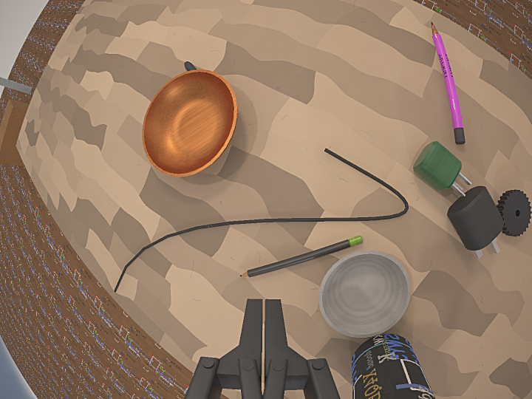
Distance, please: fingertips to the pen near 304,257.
11.5 centimeters

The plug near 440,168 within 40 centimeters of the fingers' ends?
yep

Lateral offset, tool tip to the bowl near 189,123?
left by 8.5 centimeters

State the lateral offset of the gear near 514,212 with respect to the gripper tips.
right by 24.7 centimeters

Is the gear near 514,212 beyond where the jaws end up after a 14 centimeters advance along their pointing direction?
nope

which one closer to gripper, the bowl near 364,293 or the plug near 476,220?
the bowl

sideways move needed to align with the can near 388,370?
right by 9.6 centimeters

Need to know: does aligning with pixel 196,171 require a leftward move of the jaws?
yep

